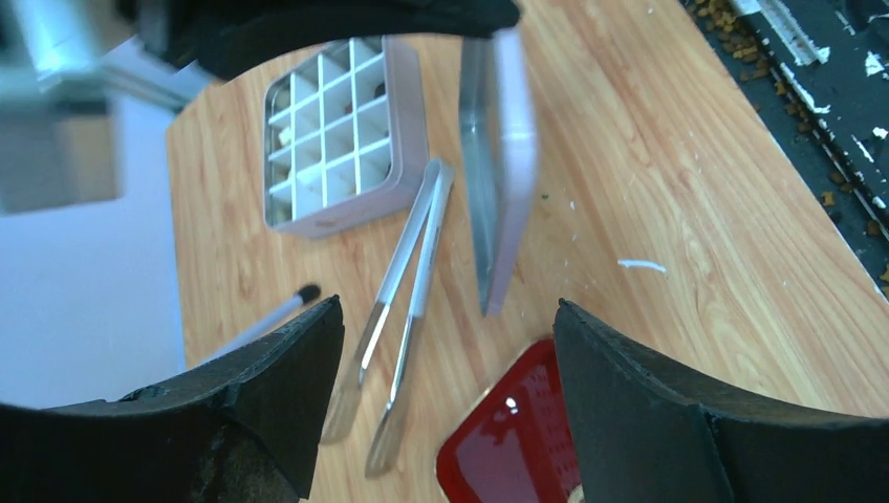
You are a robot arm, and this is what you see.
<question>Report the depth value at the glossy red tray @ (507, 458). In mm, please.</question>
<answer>355</answer>
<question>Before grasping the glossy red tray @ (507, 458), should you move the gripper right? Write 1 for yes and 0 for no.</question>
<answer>1</answer>
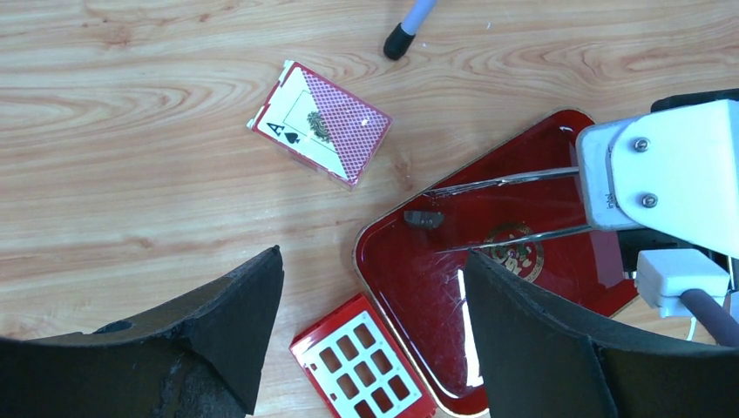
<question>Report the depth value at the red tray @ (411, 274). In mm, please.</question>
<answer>303</answer>
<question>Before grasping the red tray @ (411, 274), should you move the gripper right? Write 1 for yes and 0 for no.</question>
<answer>1</answer>
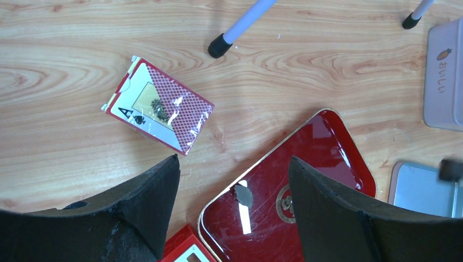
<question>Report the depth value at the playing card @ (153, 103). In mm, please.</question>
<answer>240</answer>
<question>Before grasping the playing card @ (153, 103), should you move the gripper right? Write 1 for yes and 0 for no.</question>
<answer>0</answer>
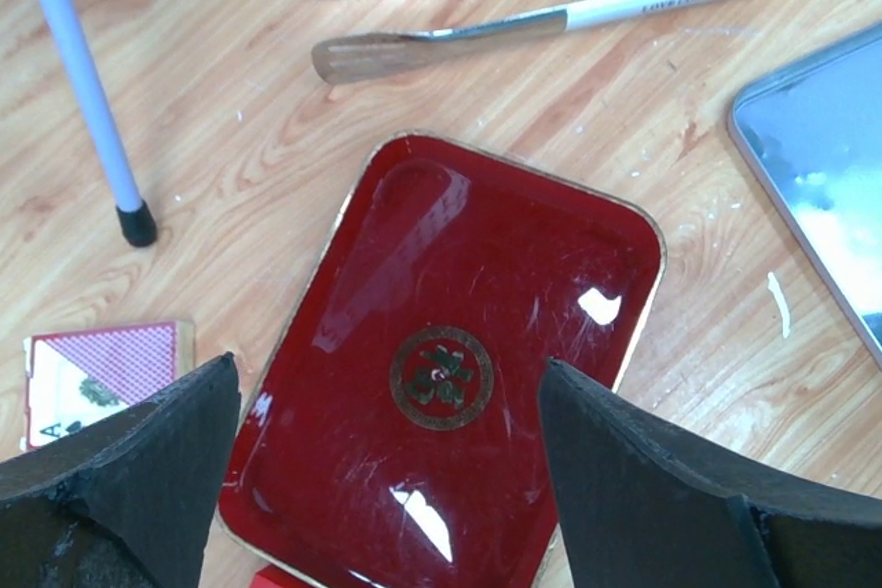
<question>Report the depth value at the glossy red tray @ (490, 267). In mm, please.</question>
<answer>327</answer>
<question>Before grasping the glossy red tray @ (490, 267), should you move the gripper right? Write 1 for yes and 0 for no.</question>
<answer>1</answer>
